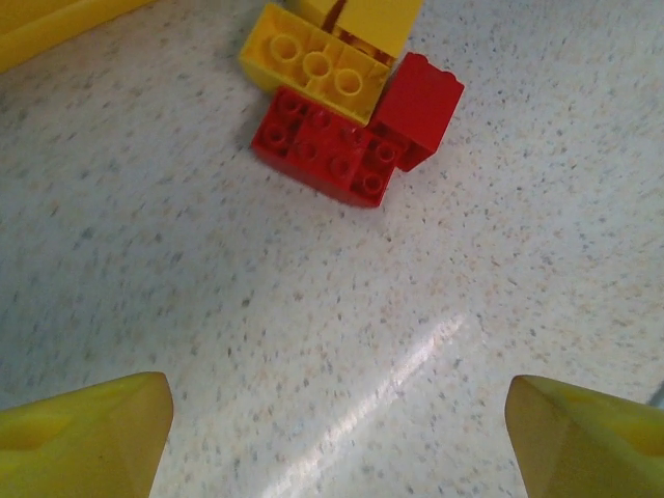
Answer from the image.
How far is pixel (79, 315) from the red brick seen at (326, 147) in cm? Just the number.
12.9
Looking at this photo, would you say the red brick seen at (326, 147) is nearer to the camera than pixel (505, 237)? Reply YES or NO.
YES
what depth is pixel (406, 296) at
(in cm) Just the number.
20.4
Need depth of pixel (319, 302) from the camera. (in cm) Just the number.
19.4
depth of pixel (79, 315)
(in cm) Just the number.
17.0
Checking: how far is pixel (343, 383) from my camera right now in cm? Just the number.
19.2
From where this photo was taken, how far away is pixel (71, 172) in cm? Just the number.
17.5
